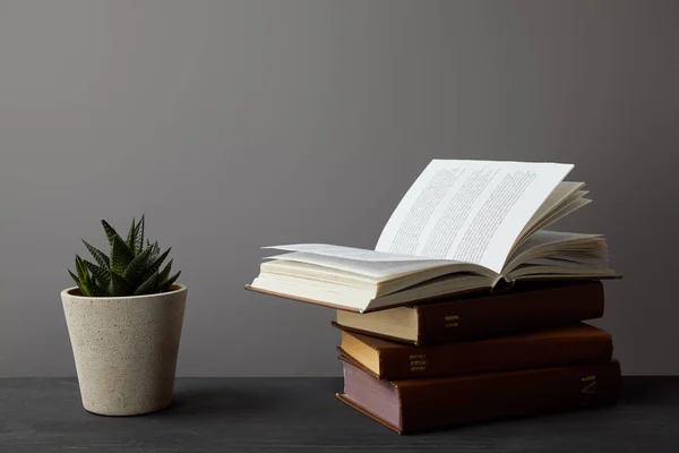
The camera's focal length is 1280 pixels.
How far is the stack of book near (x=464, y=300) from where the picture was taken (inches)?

49 inches

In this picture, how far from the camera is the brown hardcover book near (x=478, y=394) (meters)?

1.25 meters

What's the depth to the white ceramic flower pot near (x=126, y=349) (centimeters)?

127 centimeters

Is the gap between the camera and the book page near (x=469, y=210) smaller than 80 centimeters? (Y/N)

N

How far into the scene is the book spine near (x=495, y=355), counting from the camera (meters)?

1.27 meters

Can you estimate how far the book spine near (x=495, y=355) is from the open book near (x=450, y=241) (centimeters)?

13 centimeters

